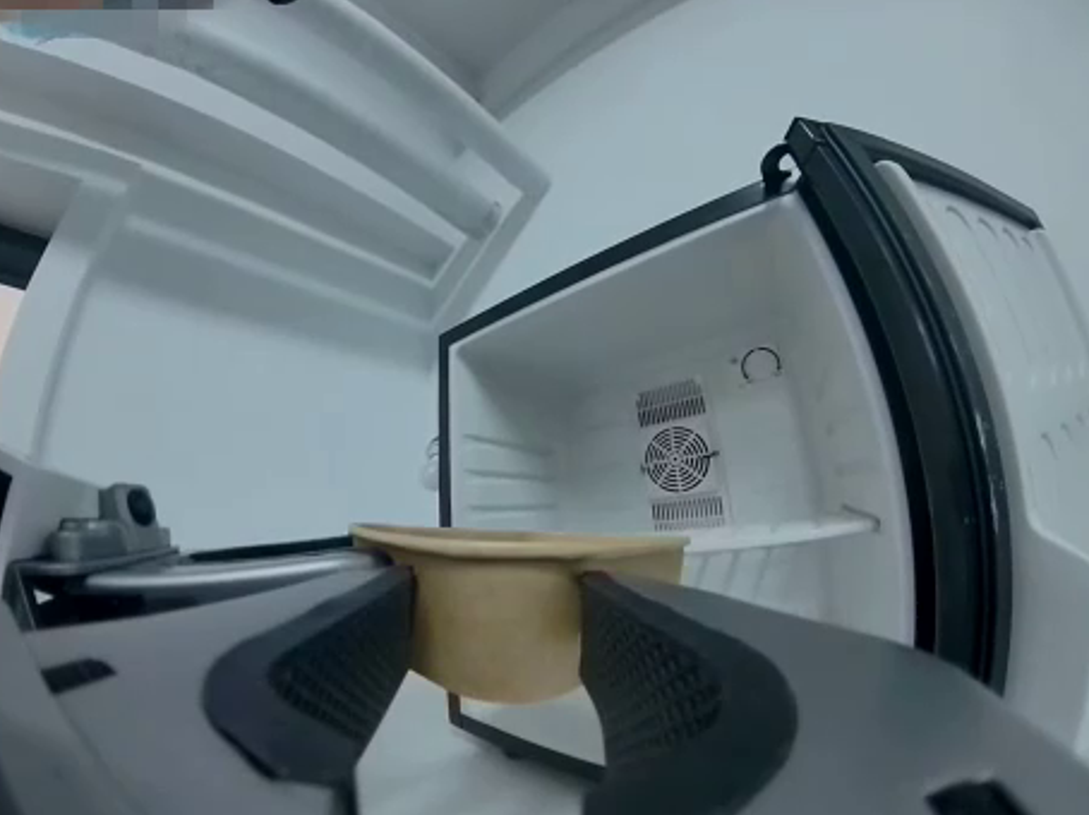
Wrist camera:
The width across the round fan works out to 8.1 cm.
